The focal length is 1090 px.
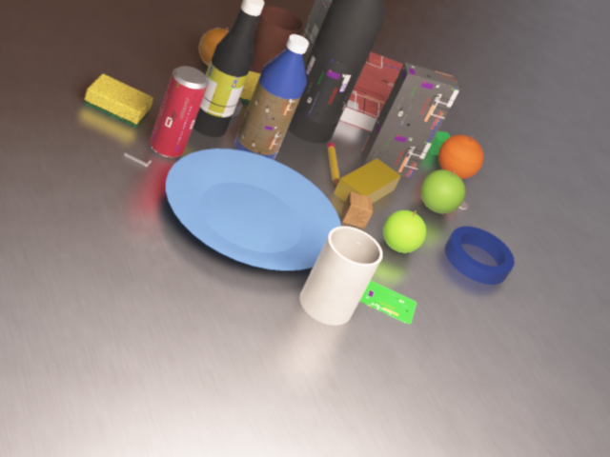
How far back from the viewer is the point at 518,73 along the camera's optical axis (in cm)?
230.1

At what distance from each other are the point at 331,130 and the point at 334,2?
22.3 cm

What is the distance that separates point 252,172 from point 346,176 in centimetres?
15.3

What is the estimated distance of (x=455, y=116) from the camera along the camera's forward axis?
2049 mm

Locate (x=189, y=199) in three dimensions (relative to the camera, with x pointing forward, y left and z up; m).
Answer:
(1.544, 0.164, 0.041)

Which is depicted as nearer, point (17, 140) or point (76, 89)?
point (17, 140)

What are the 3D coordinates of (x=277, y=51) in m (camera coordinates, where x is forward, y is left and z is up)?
(1.863, 0.046, 0.303)

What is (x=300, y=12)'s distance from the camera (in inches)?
84.84

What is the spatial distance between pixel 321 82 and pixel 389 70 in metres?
0.332

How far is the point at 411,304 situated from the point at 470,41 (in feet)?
3.150

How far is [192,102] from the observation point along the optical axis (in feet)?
5.117

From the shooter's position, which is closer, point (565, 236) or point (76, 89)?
point (76, 89)

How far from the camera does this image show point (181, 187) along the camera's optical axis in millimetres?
1551

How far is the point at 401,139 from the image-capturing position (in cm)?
176.7

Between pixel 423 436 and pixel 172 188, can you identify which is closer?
pixel 423 436

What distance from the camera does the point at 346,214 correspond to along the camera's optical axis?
1642mm

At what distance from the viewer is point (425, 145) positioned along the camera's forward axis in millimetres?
1778
